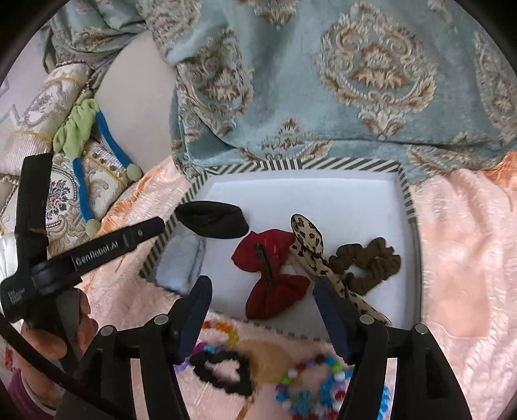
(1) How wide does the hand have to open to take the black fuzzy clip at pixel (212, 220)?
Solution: 5 cm
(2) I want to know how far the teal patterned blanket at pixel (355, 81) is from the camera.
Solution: 23 cm
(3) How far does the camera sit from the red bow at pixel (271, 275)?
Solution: 20 cm
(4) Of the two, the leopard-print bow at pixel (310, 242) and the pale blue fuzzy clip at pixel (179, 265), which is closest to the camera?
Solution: the leopard-print bow
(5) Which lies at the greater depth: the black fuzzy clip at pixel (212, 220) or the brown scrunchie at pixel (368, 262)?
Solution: the black fuzzy clip
